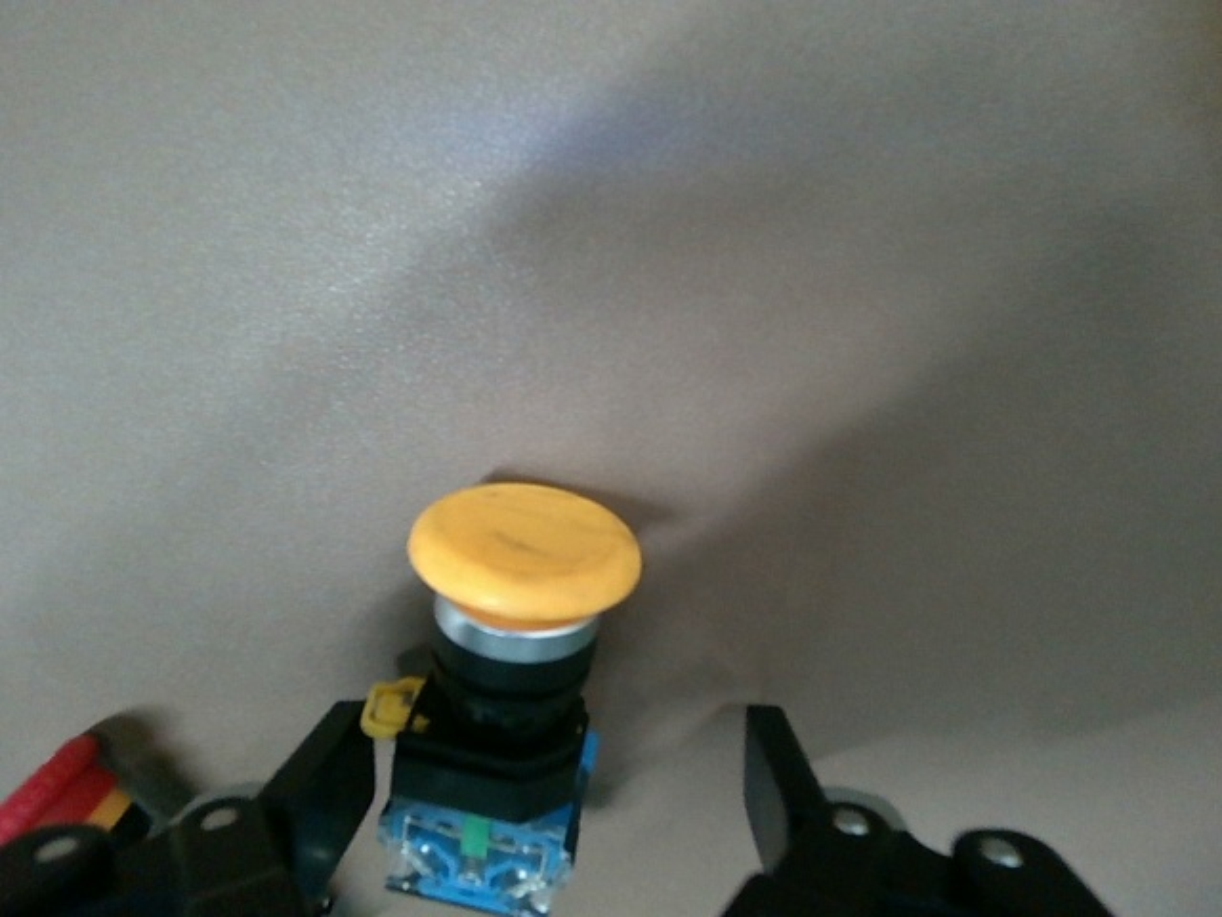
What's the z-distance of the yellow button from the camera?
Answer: 12.2 centimeters, roughly.
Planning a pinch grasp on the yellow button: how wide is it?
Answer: It's about 3.9 centimeters across.
